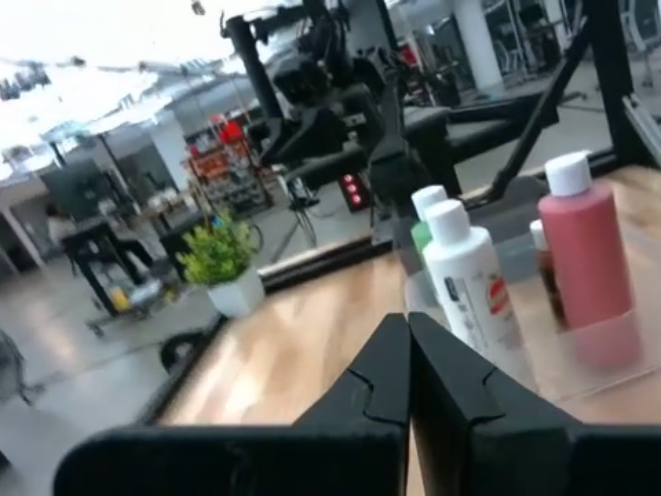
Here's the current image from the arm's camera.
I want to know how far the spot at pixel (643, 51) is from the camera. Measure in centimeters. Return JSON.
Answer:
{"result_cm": 370.2}
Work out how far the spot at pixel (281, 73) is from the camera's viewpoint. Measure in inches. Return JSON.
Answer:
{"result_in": 21.7}
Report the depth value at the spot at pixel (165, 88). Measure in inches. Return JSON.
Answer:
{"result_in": 189.5}
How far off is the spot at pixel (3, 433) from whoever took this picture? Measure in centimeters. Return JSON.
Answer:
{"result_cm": 342.4}
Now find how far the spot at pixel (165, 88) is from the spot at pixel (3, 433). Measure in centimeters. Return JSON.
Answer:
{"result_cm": 339.5}
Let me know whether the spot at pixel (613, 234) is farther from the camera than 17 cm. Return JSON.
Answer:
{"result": true}
